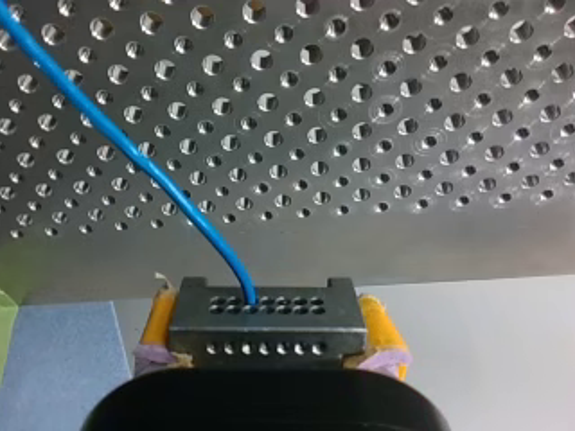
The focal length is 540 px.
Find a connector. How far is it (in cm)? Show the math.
Pixel: (238, 342)
Edge pixels: (169, 322), (365, 322)
Size in pixels = 365 - 169 = 196 px
Physical size ≈ 4.1 cm
Distance = focal length * physical size / size in pixels = 540 * 4.1 / 196 = 11.3 cm
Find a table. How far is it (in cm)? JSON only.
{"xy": [521, 345], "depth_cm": 59.4}
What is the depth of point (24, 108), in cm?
24.1
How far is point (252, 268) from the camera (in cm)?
32.1
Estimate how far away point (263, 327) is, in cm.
11.2
